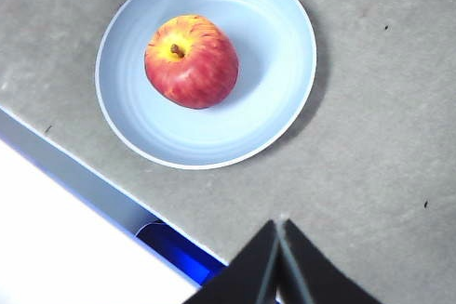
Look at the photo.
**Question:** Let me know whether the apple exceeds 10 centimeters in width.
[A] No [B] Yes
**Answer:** [A] No

